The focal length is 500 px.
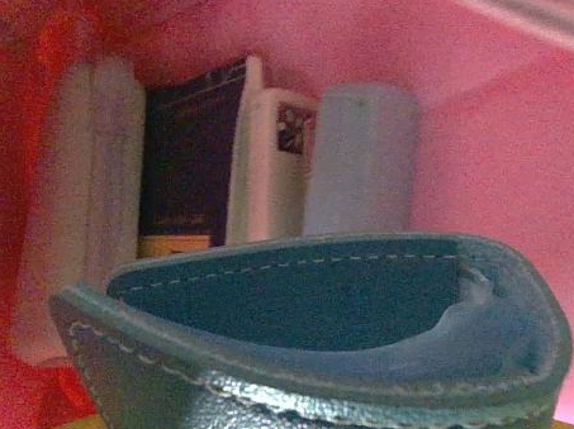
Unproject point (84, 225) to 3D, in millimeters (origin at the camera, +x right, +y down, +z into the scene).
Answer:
(-114, 7, 280)

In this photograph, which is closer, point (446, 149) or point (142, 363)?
point (142, 363)

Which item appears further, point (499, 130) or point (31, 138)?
point (31, 138)

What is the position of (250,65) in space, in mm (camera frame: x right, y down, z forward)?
(-17, -70, 237)

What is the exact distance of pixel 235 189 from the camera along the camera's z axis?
0.231 metres

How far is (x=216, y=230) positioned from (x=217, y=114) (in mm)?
58

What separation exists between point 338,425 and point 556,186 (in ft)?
0.578

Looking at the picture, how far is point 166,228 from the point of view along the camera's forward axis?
275 millimetres

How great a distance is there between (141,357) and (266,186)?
0.530 ft

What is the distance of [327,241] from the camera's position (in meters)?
0.095

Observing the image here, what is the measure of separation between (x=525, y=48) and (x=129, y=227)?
0.698ft

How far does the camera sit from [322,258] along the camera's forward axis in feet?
0.313

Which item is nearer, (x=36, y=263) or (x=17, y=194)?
(x=36, y=263)

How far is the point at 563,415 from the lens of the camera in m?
0.186

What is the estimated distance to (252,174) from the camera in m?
0.224

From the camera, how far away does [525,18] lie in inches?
7.96

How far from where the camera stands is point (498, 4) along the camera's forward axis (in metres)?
0.210
